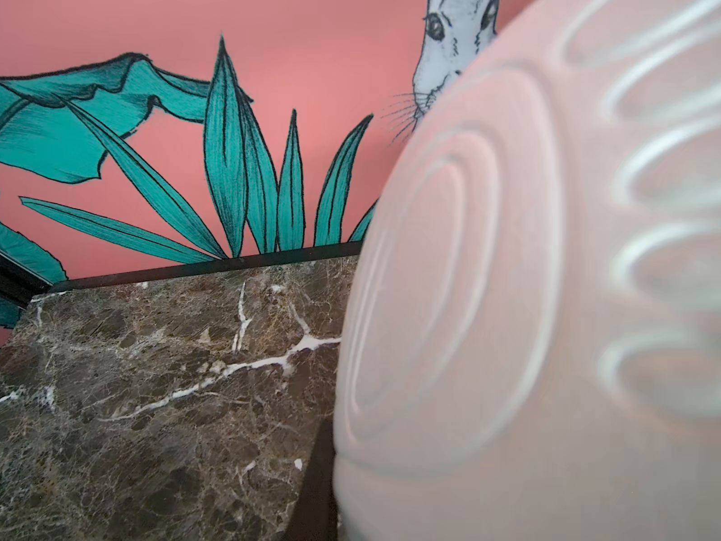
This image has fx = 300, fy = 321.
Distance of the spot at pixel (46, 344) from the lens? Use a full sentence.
Relative to the camera, the spot at pixel (46, 344) sits at a depth of 0.310m.
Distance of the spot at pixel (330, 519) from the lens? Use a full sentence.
Relative to the camera, the spot at pixel (330, 519) sits at a depth of 0.063m.
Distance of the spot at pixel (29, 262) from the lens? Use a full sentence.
Relative to the camera, the spot at pixel (29, 262) sits at a depth of 0.357m.
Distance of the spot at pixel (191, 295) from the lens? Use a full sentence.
Relative to the camera, the spot at pixel (191, 295) sits at a depth of 0.315m.
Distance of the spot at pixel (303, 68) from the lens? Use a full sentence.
Relative to the camera, the spot at pixel (303, 68) sits at a depth of 0.219m.
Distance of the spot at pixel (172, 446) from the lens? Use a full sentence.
Relative to the camera, the spot at pixel (172, 446) sits at a depth of 0.236m.
